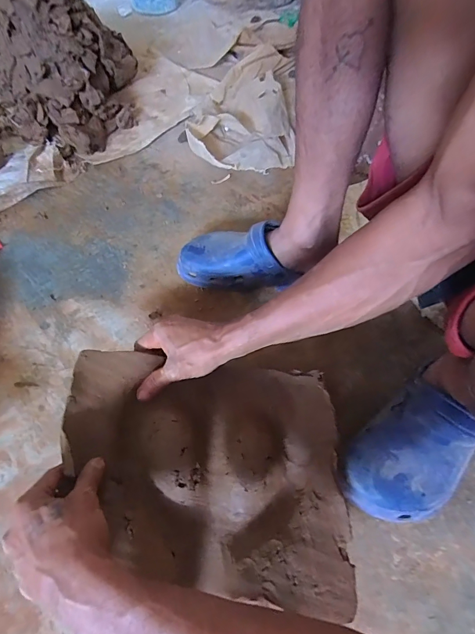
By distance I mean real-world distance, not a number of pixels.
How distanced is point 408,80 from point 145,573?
21.42 inches

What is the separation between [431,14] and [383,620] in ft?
1.914

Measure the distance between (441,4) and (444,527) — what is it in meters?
0.530

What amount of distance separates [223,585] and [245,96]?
3.128 ft

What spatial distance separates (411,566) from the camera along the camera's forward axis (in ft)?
1.380

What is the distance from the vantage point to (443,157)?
0.301 metres

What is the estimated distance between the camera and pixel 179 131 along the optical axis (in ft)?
2.751

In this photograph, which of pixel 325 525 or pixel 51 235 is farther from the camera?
pixel 51 235

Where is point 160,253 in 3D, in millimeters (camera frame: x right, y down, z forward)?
(-150, -113, 639)

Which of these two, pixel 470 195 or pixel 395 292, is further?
pixel 395 292

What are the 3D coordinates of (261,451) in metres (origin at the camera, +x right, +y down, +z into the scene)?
(0.020, 0.154, 0.405)

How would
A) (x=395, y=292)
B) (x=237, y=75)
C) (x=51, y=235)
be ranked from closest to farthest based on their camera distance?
(x=395, y=292) < (x=51, y=235) < (x=237, y=75)

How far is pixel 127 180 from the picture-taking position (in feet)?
2.426

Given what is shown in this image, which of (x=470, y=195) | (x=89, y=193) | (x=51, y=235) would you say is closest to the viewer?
(x=470, y=195)

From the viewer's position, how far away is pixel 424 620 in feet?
1.297

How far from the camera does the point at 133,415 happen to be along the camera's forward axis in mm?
406

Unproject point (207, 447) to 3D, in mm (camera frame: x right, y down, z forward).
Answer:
(-42, 159, 423)

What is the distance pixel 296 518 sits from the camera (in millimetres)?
382

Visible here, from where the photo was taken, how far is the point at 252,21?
1.207 metres

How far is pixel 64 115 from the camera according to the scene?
0.760 metres

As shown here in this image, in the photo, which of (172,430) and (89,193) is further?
(89,193)

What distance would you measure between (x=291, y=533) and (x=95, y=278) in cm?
47.1

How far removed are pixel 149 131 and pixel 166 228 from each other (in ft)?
1.027
